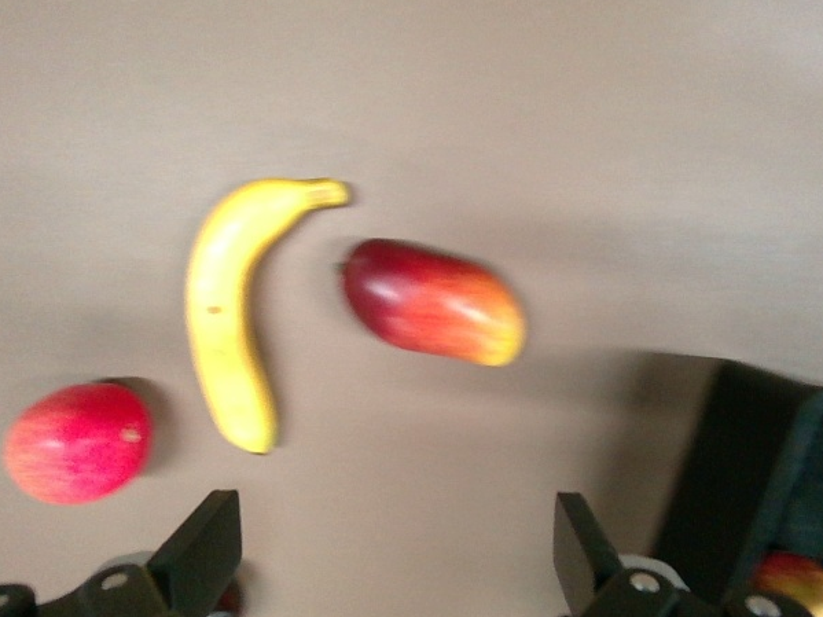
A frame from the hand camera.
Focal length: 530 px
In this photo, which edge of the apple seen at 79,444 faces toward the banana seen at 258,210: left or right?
Right
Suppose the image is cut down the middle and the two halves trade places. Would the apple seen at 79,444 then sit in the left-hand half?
No
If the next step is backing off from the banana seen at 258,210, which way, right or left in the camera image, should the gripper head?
Right
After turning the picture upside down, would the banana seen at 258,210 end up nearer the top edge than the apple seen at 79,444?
No
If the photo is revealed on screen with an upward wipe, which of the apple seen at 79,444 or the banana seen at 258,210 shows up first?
The apple
